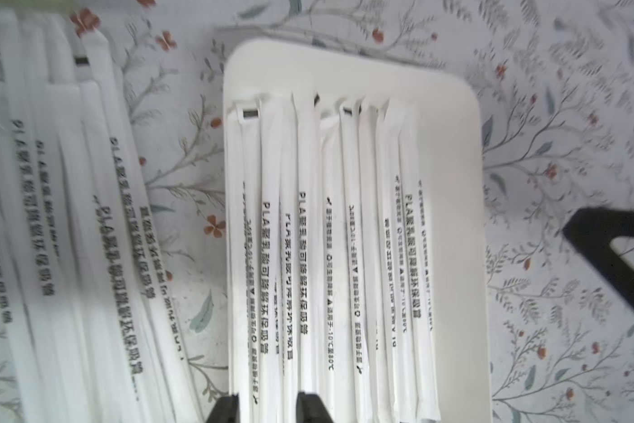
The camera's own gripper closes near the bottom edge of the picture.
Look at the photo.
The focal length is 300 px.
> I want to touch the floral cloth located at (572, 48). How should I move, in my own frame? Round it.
0.30 metres to the right, then 0.11 metres up, then 0.29 metres forward
